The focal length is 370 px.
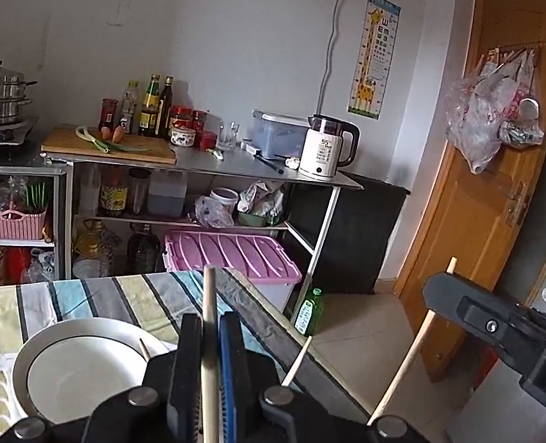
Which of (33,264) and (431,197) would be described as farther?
(431,197)

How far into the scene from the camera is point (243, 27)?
4.819 feet

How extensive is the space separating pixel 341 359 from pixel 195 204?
3.157 ft

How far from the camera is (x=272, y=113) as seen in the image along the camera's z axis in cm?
168.2

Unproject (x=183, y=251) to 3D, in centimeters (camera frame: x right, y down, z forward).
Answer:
(-35.9, 12.0, 145.2)

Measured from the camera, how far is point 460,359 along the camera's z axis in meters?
1.676

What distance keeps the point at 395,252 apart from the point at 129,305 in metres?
1.928

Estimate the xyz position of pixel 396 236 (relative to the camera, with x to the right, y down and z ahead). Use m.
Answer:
(0.743, 0.083, 2.107)

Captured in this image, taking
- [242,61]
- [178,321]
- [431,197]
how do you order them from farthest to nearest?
[431,197] > [242,61] > [178,321]

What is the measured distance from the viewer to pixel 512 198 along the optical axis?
128.0 centimetres

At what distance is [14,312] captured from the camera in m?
0.386

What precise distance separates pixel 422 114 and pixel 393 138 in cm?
24.8

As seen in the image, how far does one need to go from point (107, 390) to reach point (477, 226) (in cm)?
168.4

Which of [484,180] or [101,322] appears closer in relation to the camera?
[101,322]

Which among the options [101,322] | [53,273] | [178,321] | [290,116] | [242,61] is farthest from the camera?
[290,116]

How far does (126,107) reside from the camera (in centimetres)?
136.9

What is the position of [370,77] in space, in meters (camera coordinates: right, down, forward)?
(0.549, -0.768, 1.845)

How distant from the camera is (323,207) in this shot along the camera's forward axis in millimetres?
1579

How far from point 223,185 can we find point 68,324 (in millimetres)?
1429

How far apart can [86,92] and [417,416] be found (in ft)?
6.313

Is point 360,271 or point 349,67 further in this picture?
point 360,271

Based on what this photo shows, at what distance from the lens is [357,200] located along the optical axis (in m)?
1.871

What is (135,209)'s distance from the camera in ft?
4.839
